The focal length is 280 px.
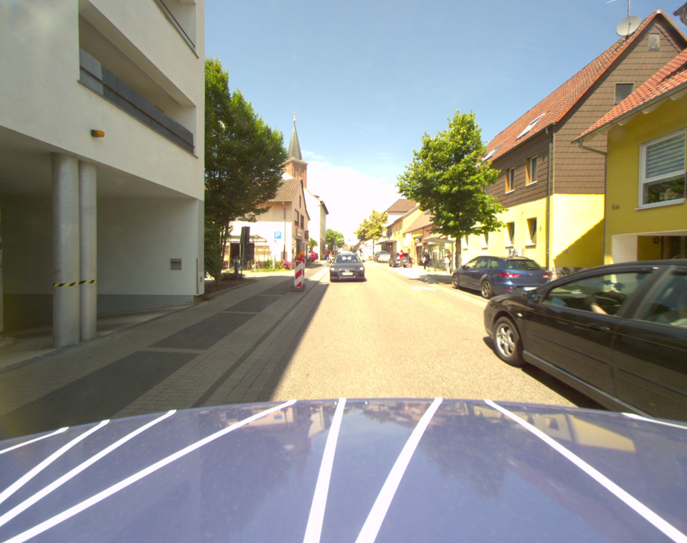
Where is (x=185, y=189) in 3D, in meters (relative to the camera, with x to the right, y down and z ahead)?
(-4.08, -2.12, 7.22)

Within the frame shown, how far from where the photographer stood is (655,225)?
8092 millimetres

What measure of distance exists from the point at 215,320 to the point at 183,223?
306 cm

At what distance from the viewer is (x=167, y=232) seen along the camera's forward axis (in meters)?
7.89

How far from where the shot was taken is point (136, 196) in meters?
6.78

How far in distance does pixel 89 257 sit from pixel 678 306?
7277 mm

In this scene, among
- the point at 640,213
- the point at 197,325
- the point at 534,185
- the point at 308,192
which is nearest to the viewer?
the point at 197,325

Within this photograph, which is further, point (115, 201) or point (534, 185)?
point (534, 185)

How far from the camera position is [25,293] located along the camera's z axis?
26.2ft

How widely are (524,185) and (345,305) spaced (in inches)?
460

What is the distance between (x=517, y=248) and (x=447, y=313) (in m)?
9.47

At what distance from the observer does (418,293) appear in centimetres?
1190

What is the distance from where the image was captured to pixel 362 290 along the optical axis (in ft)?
40.4

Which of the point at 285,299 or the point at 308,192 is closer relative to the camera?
the point at 285,299

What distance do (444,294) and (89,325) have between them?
10.9 metres

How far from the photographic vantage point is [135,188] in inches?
232

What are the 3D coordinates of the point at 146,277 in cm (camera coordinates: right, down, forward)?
(-551, 15, 794)

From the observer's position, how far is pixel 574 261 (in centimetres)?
1219

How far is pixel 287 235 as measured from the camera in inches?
892

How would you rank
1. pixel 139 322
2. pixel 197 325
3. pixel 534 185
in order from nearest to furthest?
1. pixel 197 325
2. pixel 139 322
3. pixel 534 185

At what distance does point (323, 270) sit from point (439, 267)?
32.7 ft

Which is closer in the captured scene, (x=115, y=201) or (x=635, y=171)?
(x=115, y=201)

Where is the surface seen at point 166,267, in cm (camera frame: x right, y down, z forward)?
(-496, -12, 794)
